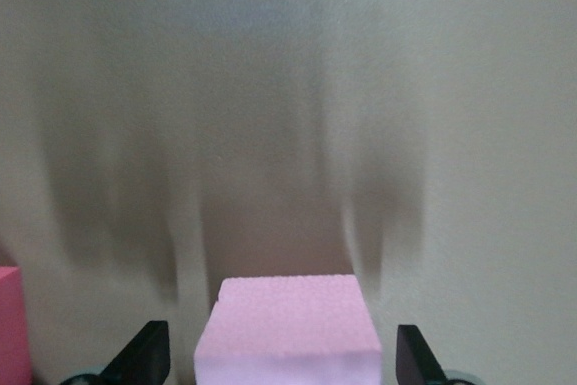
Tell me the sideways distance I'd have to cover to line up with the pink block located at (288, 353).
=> 0.2 inches right.
